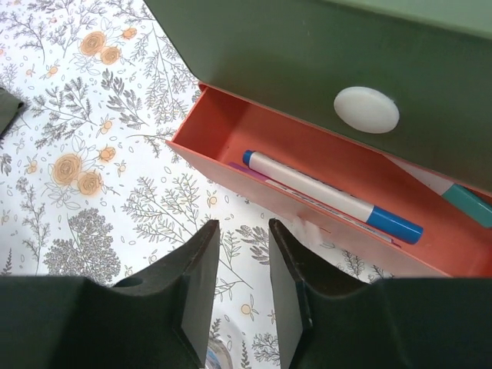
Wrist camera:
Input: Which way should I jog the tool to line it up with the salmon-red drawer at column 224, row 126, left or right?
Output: left
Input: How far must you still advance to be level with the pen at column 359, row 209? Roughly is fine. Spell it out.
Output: three centimetres
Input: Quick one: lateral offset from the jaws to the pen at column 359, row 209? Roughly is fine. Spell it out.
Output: right seven centimetres
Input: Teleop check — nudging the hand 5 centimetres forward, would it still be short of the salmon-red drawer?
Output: yes
